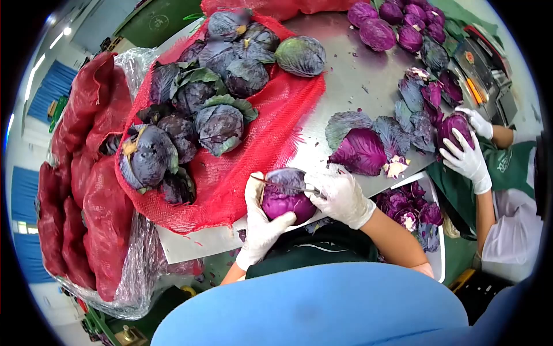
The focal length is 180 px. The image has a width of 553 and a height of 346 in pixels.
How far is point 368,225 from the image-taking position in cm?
28.7

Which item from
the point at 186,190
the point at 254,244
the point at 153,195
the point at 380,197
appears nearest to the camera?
the point at 254,244

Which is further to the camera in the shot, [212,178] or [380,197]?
[380,197]

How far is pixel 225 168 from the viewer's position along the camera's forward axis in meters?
0.50

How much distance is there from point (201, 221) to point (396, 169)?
20.28 inches

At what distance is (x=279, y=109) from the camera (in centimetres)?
45.9

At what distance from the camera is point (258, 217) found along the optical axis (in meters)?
0.33

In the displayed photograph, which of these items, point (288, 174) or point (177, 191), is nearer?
point (288, 174)

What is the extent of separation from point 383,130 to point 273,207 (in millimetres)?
324

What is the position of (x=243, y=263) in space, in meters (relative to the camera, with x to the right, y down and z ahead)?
(-0.069, 0.183, 0.329)

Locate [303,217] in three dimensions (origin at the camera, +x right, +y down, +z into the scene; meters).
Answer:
(0.051, 0.082, 0.335)

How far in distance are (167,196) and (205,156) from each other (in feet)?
0.56

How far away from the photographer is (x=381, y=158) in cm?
36.9

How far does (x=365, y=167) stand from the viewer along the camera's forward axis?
0.40m

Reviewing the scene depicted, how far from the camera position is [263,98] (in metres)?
0.49

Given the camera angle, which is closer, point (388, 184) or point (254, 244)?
point (254, 244)

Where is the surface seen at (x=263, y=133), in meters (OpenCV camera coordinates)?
(-0.034, -0.105, 0.438)

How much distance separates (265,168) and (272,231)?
0.17 metres

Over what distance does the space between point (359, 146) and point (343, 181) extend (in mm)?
184

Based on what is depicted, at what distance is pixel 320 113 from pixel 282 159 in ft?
0.57

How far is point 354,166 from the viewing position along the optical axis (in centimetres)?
41.6

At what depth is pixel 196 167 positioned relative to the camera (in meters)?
0.51

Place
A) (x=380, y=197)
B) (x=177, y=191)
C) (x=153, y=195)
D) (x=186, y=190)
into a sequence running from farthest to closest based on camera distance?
(x=380, y=197) → (x=186, y=190) → (x=177, y=191) → (x=153, y=195)
